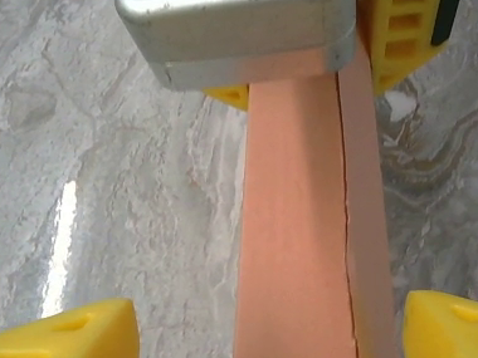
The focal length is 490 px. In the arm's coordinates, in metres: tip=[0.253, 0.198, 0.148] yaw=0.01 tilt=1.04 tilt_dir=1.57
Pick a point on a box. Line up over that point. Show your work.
Box: pixel (294, 259)
Spot straight below the gripper: (267, 350)
Gap right in the image ~ 0.007 m
Gap up in the image ~ 0.023 m
Image right, in the arm's axes = (cos(yaw), sin(yaw)) = (cos(0.01), sin(0.01)) = (1.000, 0.010)
Image up, in the arm's axes = (-sin(yaw), cos(yaw)) = (-0.010, 1.000)
Move = gap right * image right + gap up * image up = 0.007 * (1.000, 0.010) + 0.023 * (-0.010, 1.000) = (0.007, 0.023) m
Target = tip + move = (0.253, 0.198) + (0.007, 0.023) = (0.260, 0.221) m
Length of the move = sqrt(0.007**2 + 0.023**2) = 0.024 m
Lined up already (within 0.02 m)? 0.024 >= 0.02, so no
